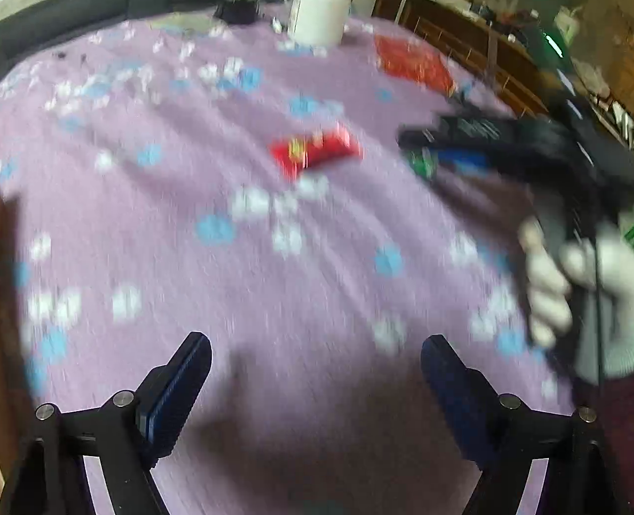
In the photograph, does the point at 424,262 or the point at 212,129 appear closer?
the point at 424,262

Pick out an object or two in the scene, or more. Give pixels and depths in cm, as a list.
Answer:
- white jar (319, 12): 32.9 cm
- small red snack packet (315, 153): 21.9 cm
- purple flowered cloth (230, 255): 17.4 cm

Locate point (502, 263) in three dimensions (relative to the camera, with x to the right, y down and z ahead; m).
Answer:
(0.149, 0.005, 0.214)

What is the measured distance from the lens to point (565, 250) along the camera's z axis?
0.132 meters

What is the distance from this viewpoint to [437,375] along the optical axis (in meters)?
0.090

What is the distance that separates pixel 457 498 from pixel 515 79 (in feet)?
3.638

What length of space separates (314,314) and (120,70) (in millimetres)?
389

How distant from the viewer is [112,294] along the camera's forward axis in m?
0.145

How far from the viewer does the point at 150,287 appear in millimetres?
153

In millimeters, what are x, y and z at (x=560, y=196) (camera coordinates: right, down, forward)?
(138, -35, 129)

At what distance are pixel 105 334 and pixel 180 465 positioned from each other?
3.13 inches

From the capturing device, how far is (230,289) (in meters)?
0.163

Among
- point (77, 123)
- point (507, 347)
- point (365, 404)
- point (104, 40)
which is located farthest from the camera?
point (104, 40)

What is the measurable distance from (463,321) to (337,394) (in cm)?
9.6

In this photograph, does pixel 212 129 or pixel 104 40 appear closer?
pixel 212 129

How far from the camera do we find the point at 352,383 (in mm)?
148

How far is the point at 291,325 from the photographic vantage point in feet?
0.522

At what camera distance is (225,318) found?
154 millimetres
